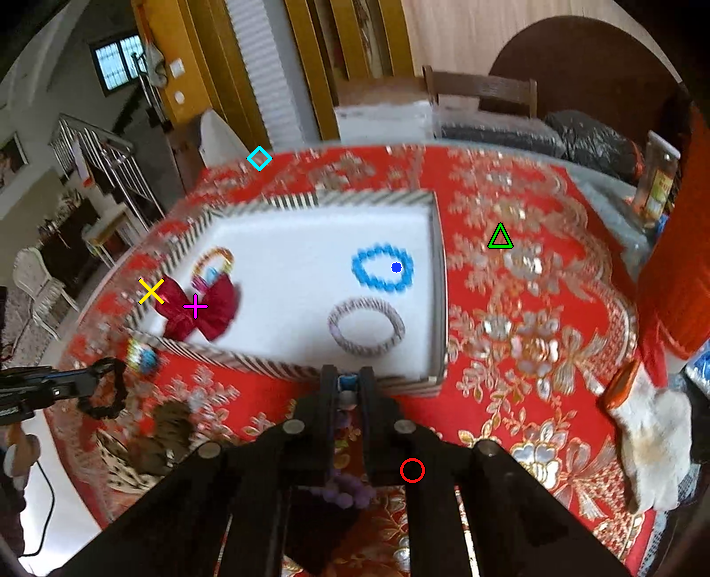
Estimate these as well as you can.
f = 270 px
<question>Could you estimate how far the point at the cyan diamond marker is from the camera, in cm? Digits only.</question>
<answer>58.7</answer>
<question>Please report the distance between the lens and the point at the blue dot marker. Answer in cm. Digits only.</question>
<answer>26.3</answer>
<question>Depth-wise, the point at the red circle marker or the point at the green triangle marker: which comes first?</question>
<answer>point at the red circle marker</answer>
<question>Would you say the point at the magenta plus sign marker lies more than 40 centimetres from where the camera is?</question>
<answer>no</answer>
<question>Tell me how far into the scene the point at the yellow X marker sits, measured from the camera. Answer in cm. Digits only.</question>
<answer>27.8</answer>
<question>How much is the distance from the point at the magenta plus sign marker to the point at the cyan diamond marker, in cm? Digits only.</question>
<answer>49.9</answer>
